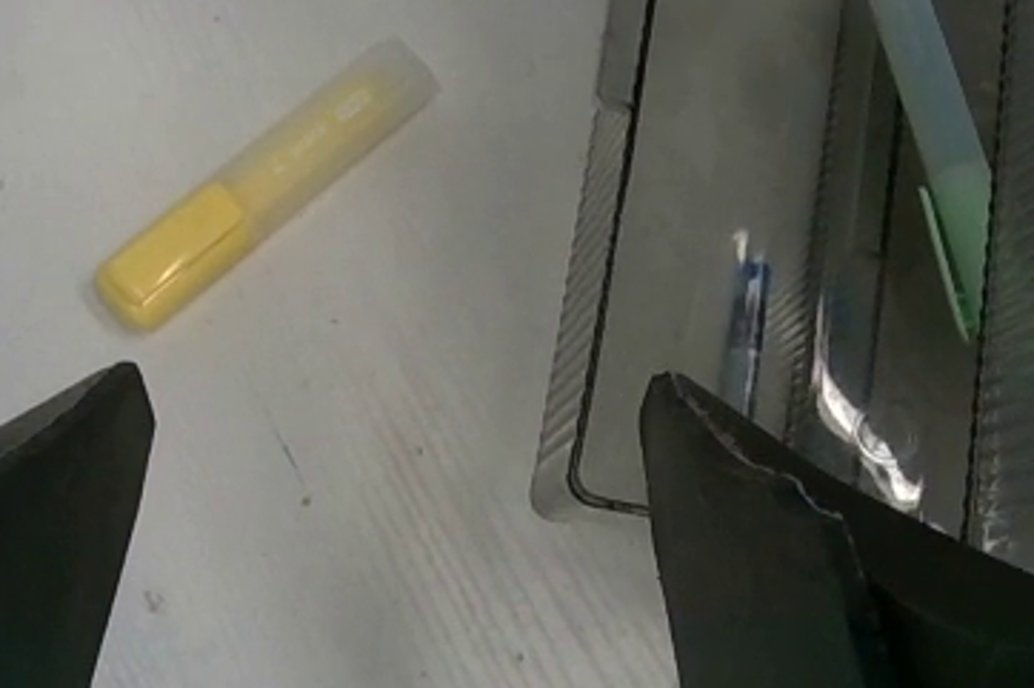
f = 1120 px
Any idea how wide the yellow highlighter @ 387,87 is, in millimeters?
24 millimeters or so.

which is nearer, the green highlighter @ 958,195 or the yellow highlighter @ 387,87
I'd say the green highlighter.

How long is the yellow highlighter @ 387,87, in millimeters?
Somewhere around 120 millimeters.

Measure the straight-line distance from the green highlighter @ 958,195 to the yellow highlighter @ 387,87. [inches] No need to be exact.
About 6 inches.

